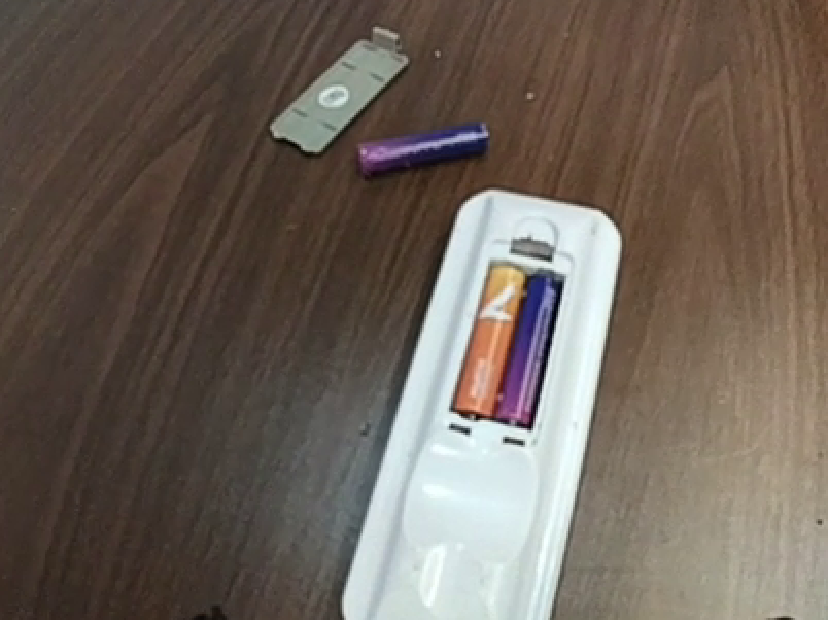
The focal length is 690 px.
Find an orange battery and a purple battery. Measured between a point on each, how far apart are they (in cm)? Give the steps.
Orange battery: pixel (499, 303), depth ≈ 18.4 cm
Purple battery: pixel (458, 143), depth ≈ 22.8 cm
Offset in the image plane ≈ 5.5 cm
Depth offset = 22.8 - 18.4 = 4.4 cm
Total distance = sqrt(offset in the image plane^2 + depth offset^2) = sqrt(5.5^2 + 4.4^2) = 7.0 cm
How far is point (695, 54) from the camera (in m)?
0.263
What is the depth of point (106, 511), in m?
0.173
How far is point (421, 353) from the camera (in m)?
0.181
